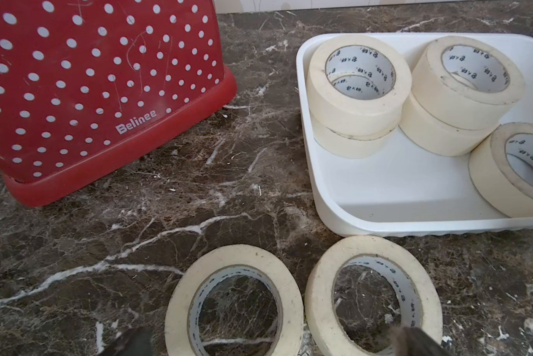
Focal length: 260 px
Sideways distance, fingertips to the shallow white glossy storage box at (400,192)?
15.6 cm to the right, more or less.
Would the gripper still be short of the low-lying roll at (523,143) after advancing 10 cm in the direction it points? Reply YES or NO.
YES
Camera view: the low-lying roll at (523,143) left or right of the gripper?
From what I can see, right.
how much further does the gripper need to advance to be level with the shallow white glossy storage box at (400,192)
Around 22.2 cm to go.
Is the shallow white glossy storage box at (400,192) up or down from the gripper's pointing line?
Move the gripper down.
